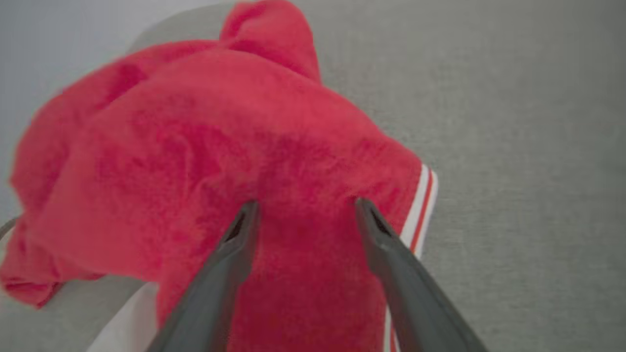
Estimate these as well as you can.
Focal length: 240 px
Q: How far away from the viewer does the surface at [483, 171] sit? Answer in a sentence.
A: It's roughly 171 millimeters from the lens.
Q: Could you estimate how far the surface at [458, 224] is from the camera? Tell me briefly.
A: 156 millimeters from the camera.
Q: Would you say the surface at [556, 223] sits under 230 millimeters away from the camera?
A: yes
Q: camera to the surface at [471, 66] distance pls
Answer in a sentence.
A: Its depth is about 231 millimeters.
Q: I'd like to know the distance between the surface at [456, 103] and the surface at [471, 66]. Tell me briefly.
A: About 59 millimeters, straight-line.
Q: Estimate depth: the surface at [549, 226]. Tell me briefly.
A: Close to 147 millimeters.
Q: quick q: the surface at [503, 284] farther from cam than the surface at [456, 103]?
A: no
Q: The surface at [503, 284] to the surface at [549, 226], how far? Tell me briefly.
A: Close to 51 millimeters.
